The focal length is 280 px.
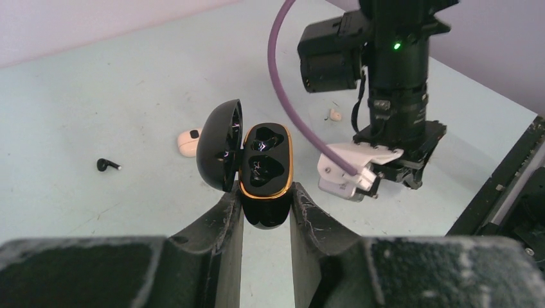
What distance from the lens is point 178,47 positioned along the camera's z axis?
23.17 inches

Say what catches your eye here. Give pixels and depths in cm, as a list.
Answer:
- black charging case (264,168): 11.9 cm
- beige earbud (335,115): 48.8 cm
- black earbud (102,165): 38.5 cm

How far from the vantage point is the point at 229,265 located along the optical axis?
8.6 centimetres

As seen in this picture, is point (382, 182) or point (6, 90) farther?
point (6, 90)

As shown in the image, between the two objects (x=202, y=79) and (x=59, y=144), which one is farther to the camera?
(x=202, y=79)

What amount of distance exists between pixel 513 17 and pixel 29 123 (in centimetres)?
89.6

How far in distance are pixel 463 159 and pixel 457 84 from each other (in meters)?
0.223

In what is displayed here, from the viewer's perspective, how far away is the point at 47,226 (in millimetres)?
334

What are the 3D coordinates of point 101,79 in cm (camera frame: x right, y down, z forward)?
(-31.9, -14.0, 50.6)

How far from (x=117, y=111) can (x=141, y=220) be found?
0.213m

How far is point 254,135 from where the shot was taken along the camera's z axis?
13.0 centimetres

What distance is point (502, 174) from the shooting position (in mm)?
454

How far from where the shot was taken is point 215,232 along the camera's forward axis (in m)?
0.082

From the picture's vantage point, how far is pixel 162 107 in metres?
0.475

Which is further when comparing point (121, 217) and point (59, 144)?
point (59, 144)

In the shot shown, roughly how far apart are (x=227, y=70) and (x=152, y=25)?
23.9cm

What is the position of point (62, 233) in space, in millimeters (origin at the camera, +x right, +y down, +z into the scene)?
(-257, 95, 330)

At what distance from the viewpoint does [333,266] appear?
5.0 centimetres
